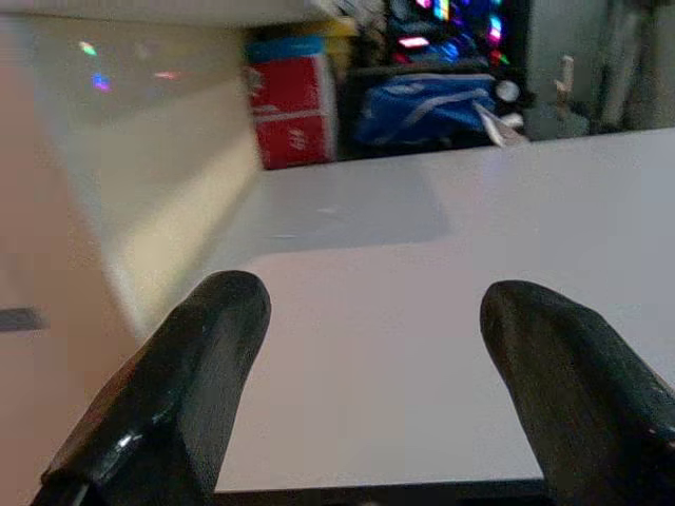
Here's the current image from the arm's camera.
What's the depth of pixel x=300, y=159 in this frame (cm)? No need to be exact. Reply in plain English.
Estimated at 88 centimeters.

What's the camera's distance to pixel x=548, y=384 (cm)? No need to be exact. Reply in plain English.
Its depth is about 8 centimeters.

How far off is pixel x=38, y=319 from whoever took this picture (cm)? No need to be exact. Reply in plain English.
40 centimeters, roughly.

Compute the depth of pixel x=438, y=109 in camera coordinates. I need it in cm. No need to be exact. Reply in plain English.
87 centimeters from the camera.

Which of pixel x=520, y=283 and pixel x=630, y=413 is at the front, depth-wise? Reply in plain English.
It's pixel x=630, y=413.

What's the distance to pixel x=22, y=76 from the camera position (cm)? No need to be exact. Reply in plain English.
The camera is 29 centimeters from pixel x=22, y=76.

